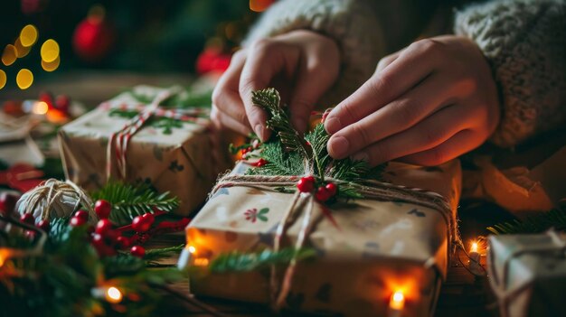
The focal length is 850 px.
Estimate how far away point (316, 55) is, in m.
0.81
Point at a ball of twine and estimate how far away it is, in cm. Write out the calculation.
Position in the image: (55, 200)
Endpoints: (18, 200), (91, 200)
Span in pixels = 91 - 18 = 73 px
Real span ≈ 6.0 cm
Distance = focal length * real span / span in pixels = 850 * 6.0 / 73 = 69.9 cm
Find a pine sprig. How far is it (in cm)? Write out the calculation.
Position in the image: (257, 259)
Endpoints: (209, 266), (315, 252)
Span in pixels = sqrt((315 - 209)^2 + (266 - 252)^2) = 107 px
Real span ≈ 7.4 cm
Distance = focal length * real span / span in pixels = 850 * 7.4 / 107 = 58.8 cm
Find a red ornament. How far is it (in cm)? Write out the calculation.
Position in the image: (93, 36)
Endpoints: (89, 60), (99, 6)
Span in pixels = sqrt((99 - 89)^2 + (60 - 6)^2) = 55 px
Real span ≈ 8.6 cm
Distance = focal length * real span / span in pixels = 850 * 8.6 / 55 = 132.9 cm
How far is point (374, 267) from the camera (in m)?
0.60
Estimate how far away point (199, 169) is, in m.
0.79
